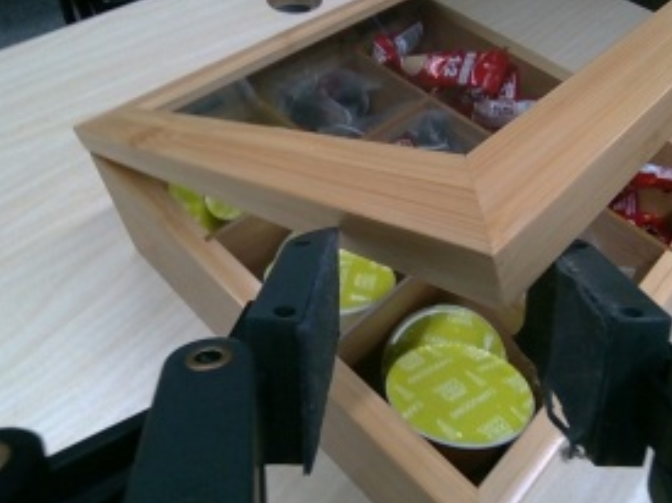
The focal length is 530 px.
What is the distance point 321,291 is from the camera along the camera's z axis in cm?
8.5

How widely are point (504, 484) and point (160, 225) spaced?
0.543 ft

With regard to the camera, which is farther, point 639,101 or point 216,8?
point 216,8

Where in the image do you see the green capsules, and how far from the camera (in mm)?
(460, 391), 187 mm

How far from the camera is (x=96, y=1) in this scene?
929mm

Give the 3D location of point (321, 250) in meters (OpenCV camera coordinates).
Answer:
(-0.002, 0.000, 0.094)

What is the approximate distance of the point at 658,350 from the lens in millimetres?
67

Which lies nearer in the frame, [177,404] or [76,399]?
[177,404]

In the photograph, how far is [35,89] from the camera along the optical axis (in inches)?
15.71

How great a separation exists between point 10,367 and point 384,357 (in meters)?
0.182

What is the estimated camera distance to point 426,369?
198 mm

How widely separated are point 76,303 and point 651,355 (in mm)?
285

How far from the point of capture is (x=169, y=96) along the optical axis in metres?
0.261

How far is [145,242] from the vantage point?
278mm

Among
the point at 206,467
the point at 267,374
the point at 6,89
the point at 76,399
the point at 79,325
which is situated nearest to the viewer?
the point at 206,467

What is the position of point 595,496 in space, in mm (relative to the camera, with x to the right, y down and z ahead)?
(116, 110, 226)

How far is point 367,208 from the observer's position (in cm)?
9.9

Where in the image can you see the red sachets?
(460, 69)

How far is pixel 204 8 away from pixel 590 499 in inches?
18.22
